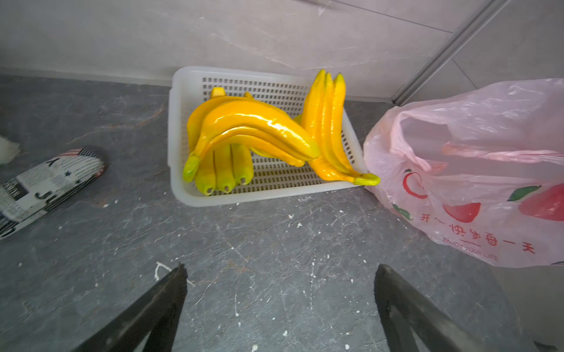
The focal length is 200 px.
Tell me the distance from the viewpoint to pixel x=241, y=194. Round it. I'd say 30 cm.
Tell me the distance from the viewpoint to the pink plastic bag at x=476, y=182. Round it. I'd say 29 cm.
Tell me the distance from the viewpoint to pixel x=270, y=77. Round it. I'd say 43 cm.
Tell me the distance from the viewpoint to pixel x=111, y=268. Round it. I'd say 30 cm.
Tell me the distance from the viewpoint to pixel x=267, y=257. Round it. I'd say 36 cm.
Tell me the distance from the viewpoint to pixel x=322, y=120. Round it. I'd say 39 cm.
